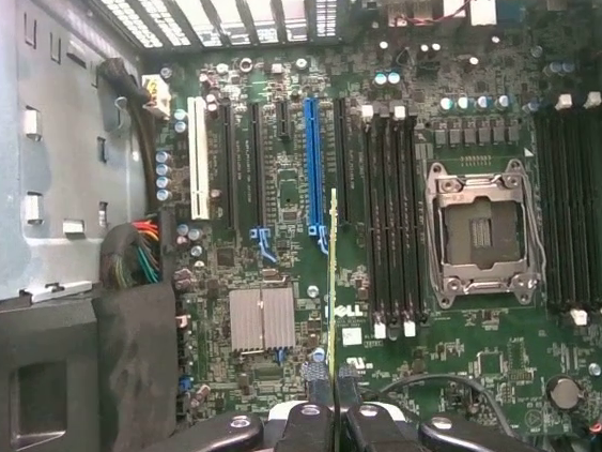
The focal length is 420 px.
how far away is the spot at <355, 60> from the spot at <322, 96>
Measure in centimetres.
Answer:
Best guess: 4 centimetres.
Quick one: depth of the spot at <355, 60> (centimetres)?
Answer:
Approximately 30 centimetres.
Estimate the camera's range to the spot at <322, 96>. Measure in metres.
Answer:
It's about 0.30 metres away.
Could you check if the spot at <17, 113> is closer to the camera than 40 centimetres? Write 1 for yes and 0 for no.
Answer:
1
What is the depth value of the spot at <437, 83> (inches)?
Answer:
Close to 12 inches.
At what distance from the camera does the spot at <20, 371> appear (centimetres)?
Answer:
It's about 17 centimetres away.
